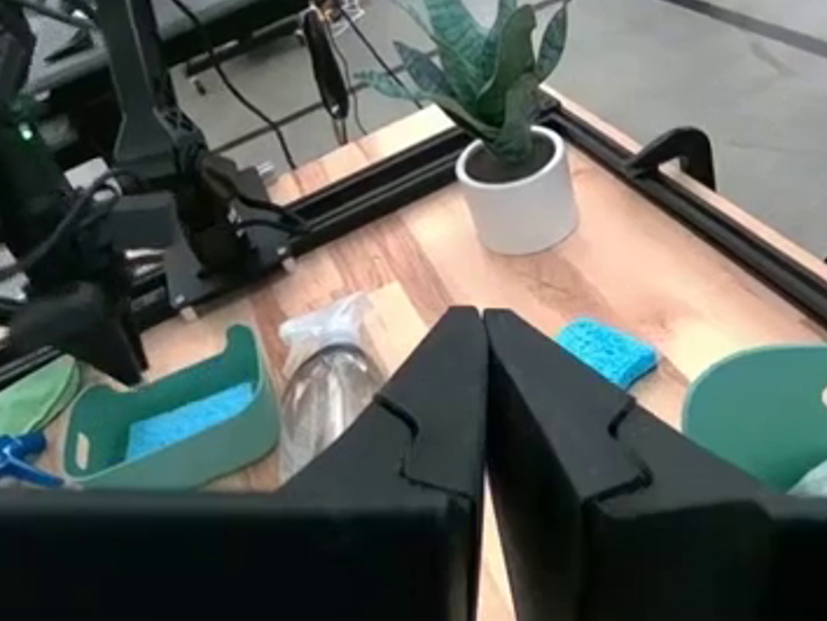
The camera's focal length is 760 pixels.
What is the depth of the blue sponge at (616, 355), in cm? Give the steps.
Real size: about 6.6 cm
Edge pixels: (563, 329), (649, 372)
Apparent size = sqrt((649 - 563)^2 + (372 - 329)^2) = 96 px
Depth = focal length * real size / apparent size = 760 * 6.6 / 96 = 52.2 cm
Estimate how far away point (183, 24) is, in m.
1.09
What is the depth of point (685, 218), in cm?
63.0
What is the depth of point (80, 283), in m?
0.50
